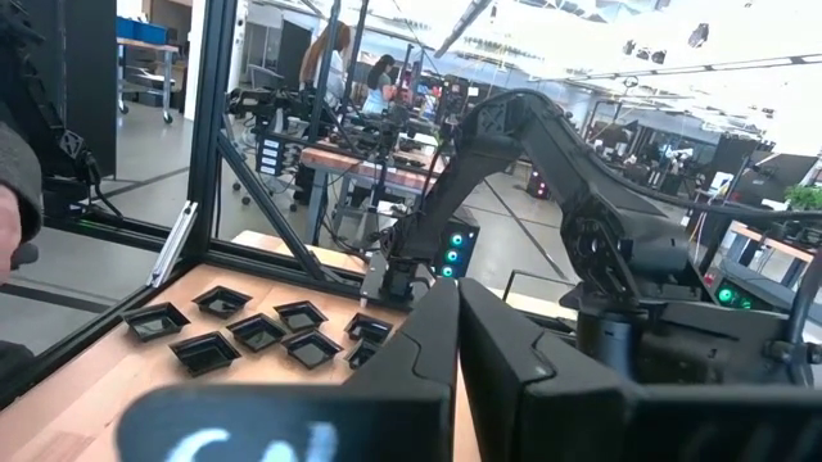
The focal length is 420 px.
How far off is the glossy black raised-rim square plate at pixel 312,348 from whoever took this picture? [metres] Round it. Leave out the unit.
0.57

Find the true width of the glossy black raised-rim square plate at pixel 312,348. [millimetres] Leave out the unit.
54

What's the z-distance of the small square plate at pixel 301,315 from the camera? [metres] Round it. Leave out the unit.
0.63

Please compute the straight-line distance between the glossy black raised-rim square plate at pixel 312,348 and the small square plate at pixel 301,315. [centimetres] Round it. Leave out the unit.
8

